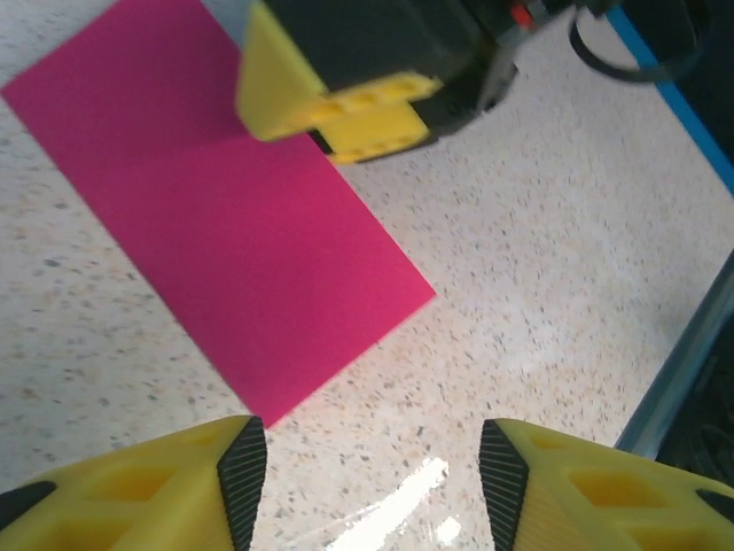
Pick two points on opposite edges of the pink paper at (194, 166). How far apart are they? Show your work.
Physical size: about 18.5 cm
Edges: (86, 29), (349, 361)
Size in the image = sqrt((349 - 86)^2 + (361 - 29)^2) = 424 px
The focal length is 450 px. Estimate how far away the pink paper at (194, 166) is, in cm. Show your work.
Depth = focal length * physical size / size in the image = 450 * 18.5 / 424 = 19.6 cm
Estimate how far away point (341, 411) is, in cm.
21.5
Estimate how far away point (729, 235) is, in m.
0.454
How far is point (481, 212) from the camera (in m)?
0.303
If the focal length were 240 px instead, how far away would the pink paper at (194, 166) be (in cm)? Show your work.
Depth = focal length * physical size / size in the image = 240 * 18.5 / 424 = 10.5 cm
